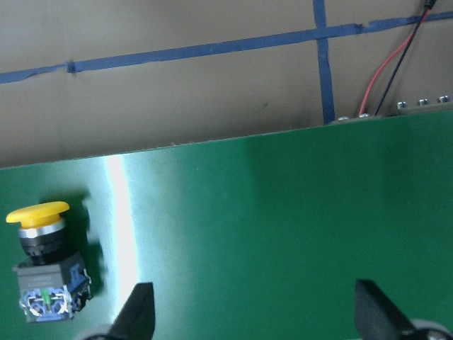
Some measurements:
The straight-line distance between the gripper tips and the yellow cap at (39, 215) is 16.4 cm.
